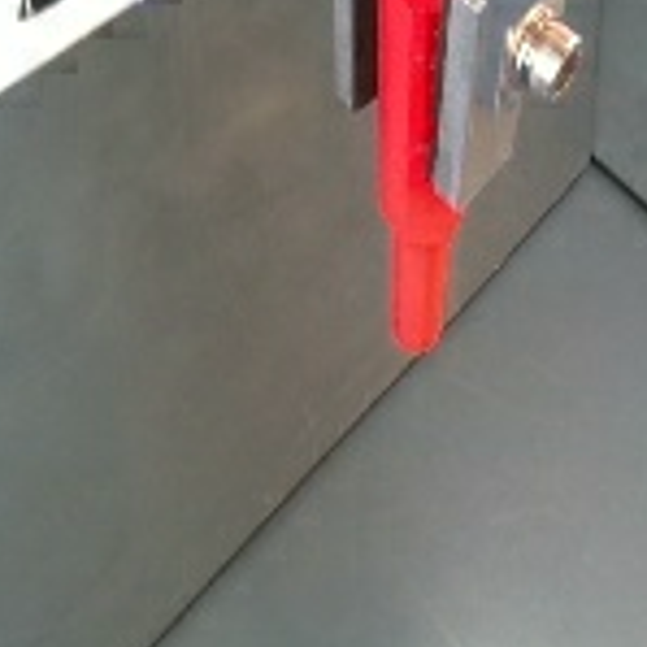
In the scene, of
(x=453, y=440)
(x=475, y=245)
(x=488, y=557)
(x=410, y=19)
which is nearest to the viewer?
(x=410, y=19)

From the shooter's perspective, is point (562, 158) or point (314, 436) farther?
point (562, 158)

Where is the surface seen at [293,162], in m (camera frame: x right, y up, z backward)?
(-0.016, 0.065, -0.365)

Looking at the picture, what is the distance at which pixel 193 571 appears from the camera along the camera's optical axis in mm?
359

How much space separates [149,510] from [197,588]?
41mm

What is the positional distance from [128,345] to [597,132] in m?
0.342

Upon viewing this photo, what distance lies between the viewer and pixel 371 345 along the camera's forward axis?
39.7cm

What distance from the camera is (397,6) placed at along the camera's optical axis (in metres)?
0.131

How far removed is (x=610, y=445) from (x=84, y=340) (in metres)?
0.290

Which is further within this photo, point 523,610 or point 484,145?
point 523,610

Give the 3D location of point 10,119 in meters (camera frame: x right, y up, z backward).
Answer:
(-0.136, 0.067, -0.302)

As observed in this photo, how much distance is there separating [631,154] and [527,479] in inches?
7.92

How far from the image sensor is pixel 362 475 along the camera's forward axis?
393 millimetres

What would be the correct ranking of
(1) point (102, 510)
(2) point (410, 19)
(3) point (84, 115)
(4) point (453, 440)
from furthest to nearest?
(4) point (453, 440), (1) point (102, 510), (3) point (84, 115), (2) point (410, 19)

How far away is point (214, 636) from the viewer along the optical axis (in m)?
0.362

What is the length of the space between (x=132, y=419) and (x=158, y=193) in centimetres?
8.3

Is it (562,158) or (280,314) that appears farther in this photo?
(562,158)

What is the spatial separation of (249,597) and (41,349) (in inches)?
5.60

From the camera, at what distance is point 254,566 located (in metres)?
0.375

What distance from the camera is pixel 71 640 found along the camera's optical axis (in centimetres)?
33.5

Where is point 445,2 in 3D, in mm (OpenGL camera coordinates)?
(22, 45, -122)

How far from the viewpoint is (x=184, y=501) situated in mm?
354

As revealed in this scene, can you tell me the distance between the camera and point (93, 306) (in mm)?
326
